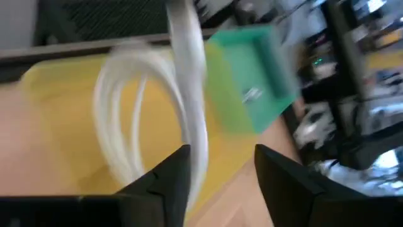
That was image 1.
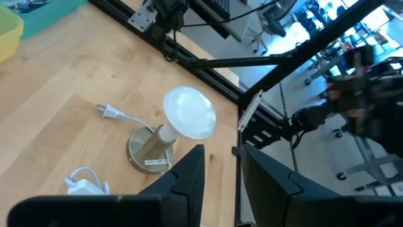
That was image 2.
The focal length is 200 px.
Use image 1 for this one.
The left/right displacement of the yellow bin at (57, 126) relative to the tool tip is one hundred fifty-eight millimetres to the left.
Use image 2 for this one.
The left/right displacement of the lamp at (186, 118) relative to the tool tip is thirty-five millimetres to the left.
